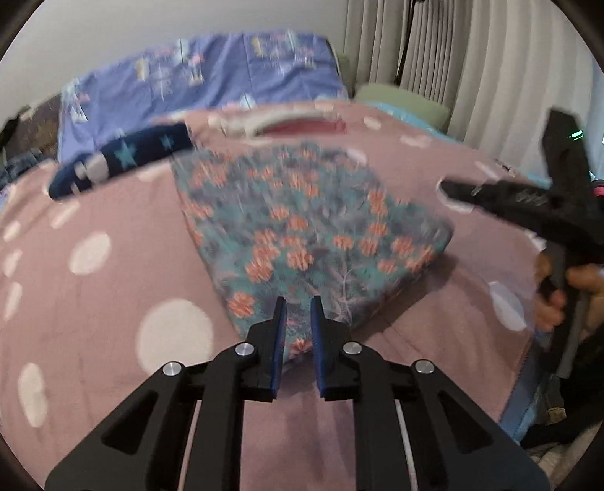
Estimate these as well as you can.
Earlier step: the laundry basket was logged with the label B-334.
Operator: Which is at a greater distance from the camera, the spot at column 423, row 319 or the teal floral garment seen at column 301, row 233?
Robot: The teal floral garment seen at column 301, row 233
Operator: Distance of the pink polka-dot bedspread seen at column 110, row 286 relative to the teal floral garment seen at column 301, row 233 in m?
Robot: About 0.208 metres
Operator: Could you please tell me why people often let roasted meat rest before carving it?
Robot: Resting roasted meat helps it keep more of its juices when it is carved.
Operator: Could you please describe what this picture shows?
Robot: The picture shows a teal and orange floral cloth item spread out on a bed with a pink spotted cover, with black gripper jaws in the foreground and a hand holding a black device on the right.
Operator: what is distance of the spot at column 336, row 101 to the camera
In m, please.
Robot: About 0.826 metres
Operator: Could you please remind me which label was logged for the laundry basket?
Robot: The laundry basket was logged with the label B-334.
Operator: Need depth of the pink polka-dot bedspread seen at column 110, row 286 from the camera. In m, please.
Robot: About 0.178 metres
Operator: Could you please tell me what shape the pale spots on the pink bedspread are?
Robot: The pale spots on the pink bedspread are round.
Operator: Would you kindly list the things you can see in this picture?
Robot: I can see a pink bedspread with pale spots, a floral cloth item, a blue patterned cloth, a dark blue item with stars, light curtains, black gripper jaws and part of a person's hand holding a black device.
